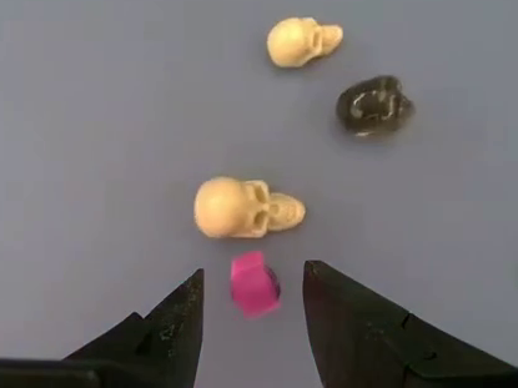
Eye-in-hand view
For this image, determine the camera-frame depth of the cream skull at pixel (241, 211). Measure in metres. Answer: 0.119 metres
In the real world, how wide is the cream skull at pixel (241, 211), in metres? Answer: 0.017 metres
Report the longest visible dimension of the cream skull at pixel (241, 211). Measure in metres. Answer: 0.035 metres
